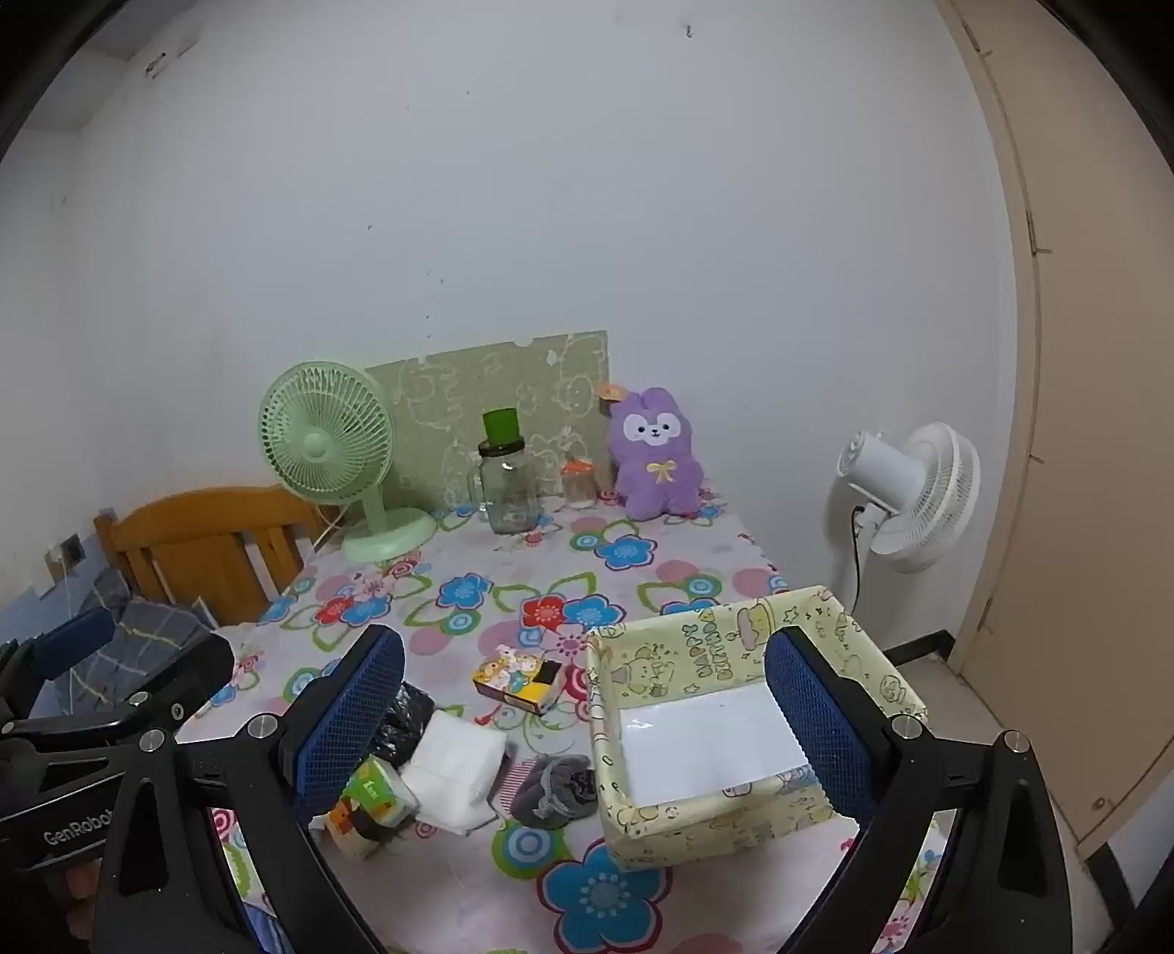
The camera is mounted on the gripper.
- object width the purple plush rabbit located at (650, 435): 120 mm
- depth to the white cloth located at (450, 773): 275 mm
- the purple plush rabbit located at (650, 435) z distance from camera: 689 mm
